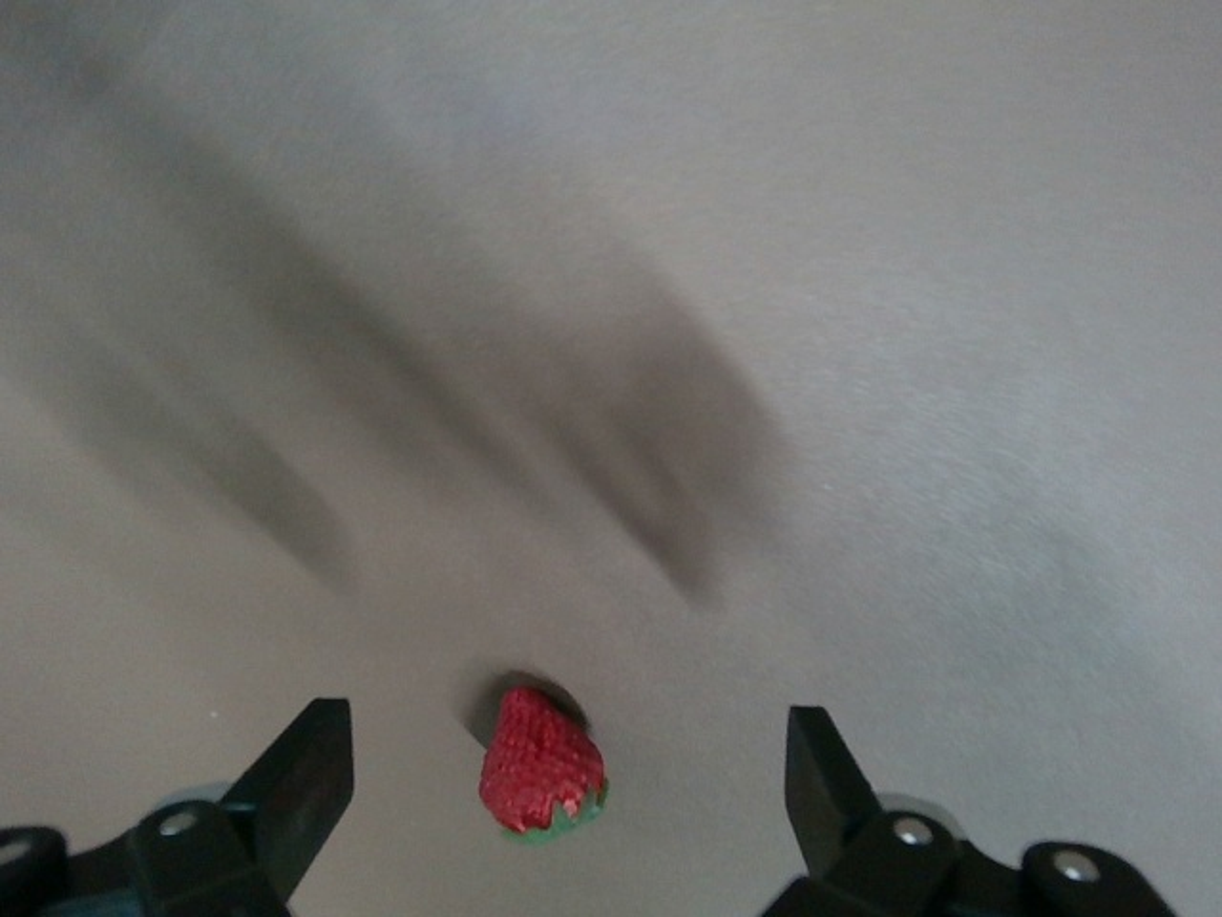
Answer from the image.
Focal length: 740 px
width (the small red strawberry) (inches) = 1.3
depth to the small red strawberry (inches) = 7.3
